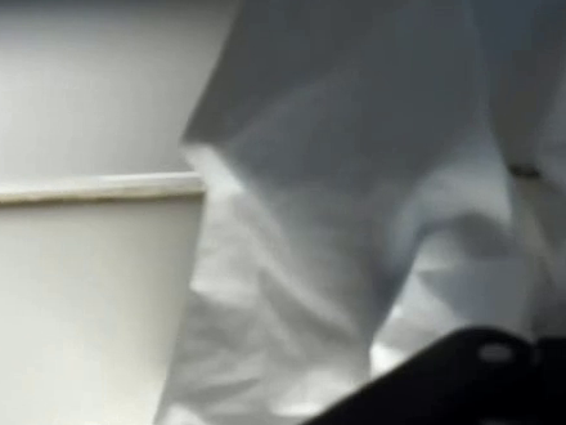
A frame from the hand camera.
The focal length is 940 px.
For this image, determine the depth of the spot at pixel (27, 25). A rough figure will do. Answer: 16 centimeters
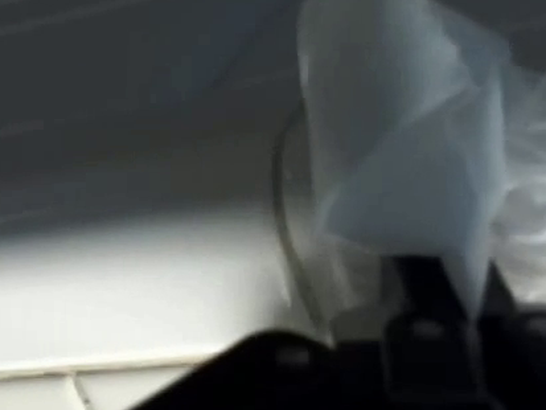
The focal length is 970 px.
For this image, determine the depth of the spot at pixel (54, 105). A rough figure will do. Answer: 29 centimeters
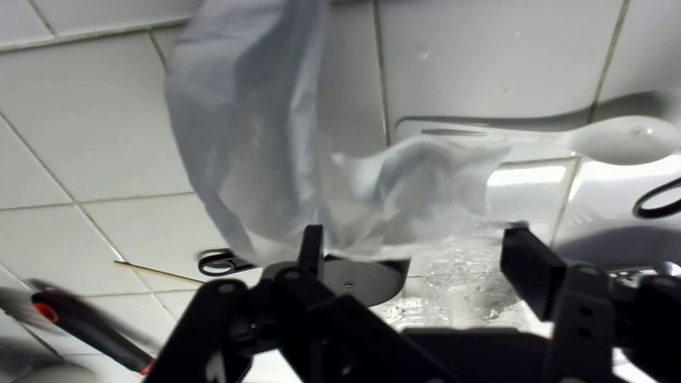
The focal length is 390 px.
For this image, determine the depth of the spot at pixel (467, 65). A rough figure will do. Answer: 20 centimeters
